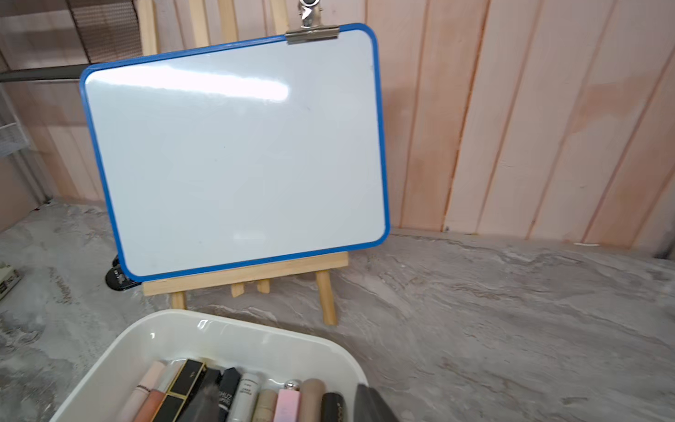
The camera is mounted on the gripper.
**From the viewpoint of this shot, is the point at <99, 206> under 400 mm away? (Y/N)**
N

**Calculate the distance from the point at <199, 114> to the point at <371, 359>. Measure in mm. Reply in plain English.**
Roughly 305 mm in a straight line.

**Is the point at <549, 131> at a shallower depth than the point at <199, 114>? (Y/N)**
N

